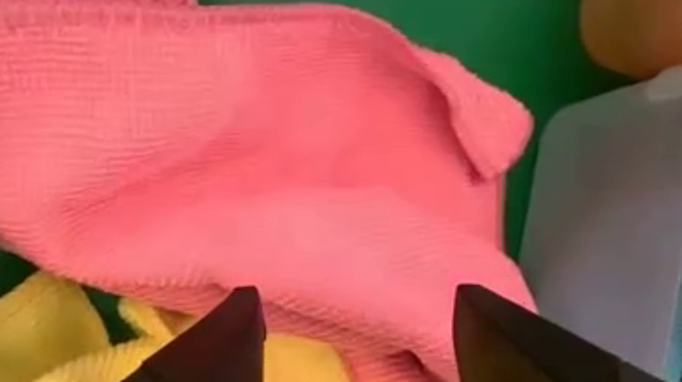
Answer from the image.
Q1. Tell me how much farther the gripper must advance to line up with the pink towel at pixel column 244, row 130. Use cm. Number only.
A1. 5.5

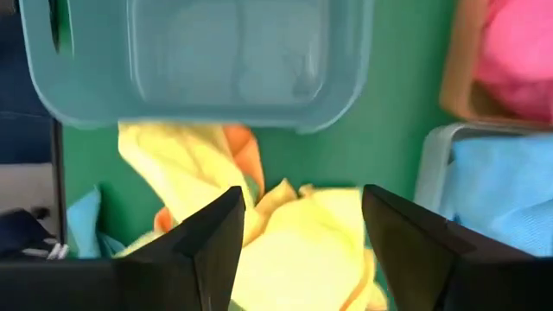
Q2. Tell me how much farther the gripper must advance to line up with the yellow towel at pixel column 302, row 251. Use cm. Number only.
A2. 13.8

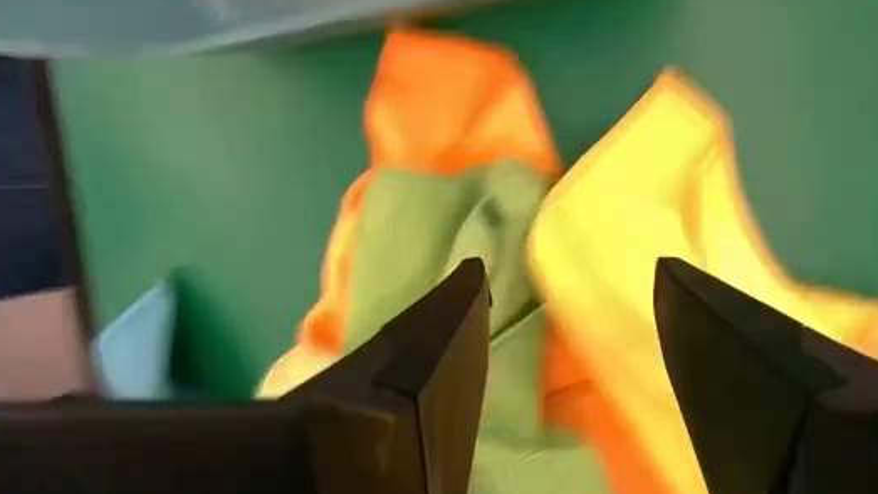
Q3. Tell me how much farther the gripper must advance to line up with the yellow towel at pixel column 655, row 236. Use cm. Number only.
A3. 10.1

